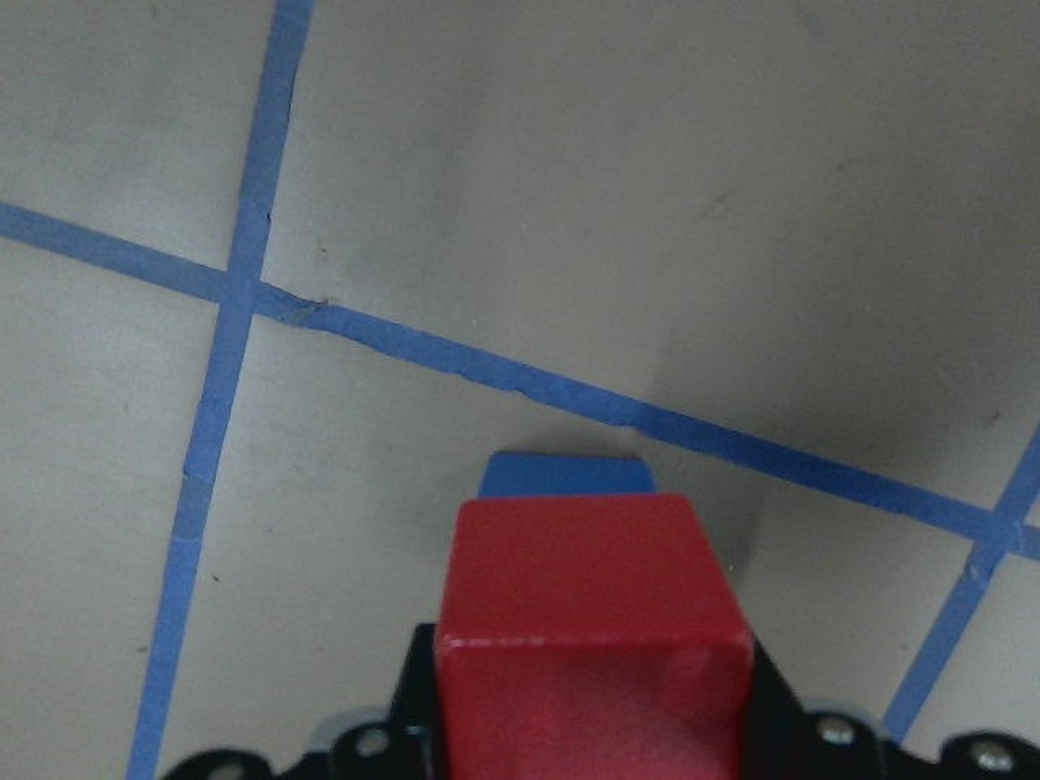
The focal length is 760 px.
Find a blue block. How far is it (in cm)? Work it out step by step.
Position in the image: (571, 478)
Endpoints: (483, 474), (650, 474)
Span in the image = 650 − 483 = 167 px
Physical span ≈ 4.8 cm
Distance from the camera = focal length × physical span / span in the image = 760 × 4.8 / 167 = 21.8 cm
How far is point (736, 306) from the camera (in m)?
0.212
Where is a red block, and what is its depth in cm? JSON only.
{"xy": [592, 636], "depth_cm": 11.7}
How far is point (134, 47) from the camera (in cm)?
20.4
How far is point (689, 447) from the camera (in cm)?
22.4
